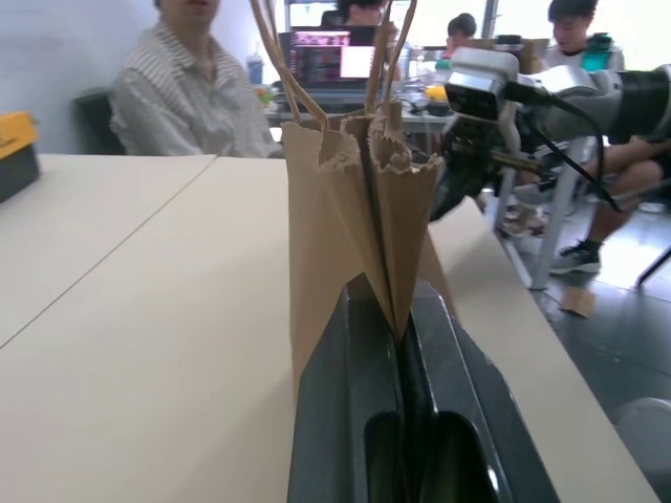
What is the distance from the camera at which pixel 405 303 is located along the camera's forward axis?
6.9 cm

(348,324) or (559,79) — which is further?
(559,79)

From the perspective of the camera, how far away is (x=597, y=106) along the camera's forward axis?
364mm

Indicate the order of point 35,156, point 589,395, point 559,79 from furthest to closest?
point 35,156, point 559,79, point 589,395

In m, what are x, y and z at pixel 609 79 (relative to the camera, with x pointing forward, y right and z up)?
(0.368, 0.244, 0.157)

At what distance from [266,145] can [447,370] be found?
1049 mm

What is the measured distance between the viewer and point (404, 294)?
0.225 feet

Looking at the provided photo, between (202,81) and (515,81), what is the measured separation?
798 millimetres

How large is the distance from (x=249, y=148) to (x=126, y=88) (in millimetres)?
288

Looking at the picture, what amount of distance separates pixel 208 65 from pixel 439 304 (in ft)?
3.31

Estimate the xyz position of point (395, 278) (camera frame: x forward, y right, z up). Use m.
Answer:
(0.068, 0.010, -0.004)

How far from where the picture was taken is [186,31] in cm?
89.4

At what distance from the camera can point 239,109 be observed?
988 mm

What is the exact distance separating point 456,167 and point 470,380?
32.7 cm

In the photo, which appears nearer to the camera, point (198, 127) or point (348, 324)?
point (348, 324)

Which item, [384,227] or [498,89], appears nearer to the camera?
[384,227]

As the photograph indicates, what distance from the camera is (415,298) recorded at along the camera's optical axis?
0.246ft

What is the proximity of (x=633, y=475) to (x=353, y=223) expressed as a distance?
9.69 inches

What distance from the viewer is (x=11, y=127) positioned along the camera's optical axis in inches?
21.07

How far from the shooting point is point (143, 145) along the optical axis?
0.89 meters

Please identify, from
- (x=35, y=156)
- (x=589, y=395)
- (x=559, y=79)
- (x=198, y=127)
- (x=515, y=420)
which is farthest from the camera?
(x=198, y=127)

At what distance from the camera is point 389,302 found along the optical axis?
69 millimetres

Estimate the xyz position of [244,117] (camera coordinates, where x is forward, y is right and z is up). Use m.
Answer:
(0.999, -0.222, 0.328)
